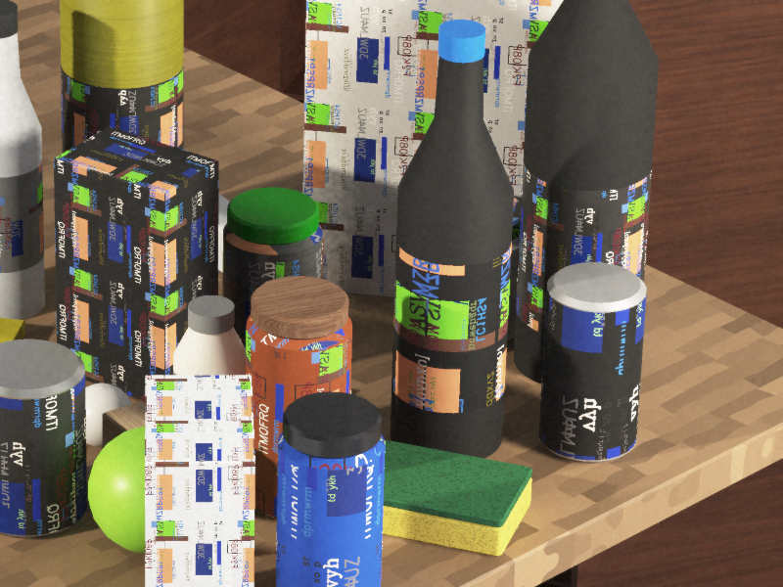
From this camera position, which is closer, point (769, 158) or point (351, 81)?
point (351, 81)

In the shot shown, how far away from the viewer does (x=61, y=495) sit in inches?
92.19

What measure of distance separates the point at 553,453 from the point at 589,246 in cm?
14.4

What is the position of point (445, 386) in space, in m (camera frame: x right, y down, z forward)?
(0.036, 0.062, 2.421)

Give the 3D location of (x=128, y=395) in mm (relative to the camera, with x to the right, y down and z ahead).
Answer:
(-181, 70, 2520)

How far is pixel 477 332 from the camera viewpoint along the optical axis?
2.406 m

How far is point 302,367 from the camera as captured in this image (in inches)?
91.32

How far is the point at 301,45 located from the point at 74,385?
1381 mm

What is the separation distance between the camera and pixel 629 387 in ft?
7.992

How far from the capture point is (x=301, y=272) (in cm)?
256.1

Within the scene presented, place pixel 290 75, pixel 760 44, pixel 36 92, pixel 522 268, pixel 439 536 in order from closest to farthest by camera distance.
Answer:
pixel 439 536, pixel 522 268, pixel 36 92, pixel 760 44, pixel 290 75

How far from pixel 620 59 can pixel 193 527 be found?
48.8 centimetres

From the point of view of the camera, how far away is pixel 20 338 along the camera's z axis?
2577mm

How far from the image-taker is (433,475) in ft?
7.810

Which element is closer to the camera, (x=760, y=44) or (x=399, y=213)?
(x=399, y=213)

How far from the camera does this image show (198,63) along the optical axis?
3010mm

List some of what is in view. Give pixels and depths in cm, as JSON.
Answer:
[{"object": "jar", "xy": [330, 492], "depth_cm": 222.9}, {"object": "can", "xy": [592, 362], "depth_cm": 241.5}]

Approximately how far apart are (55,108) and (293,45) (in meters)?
0.729
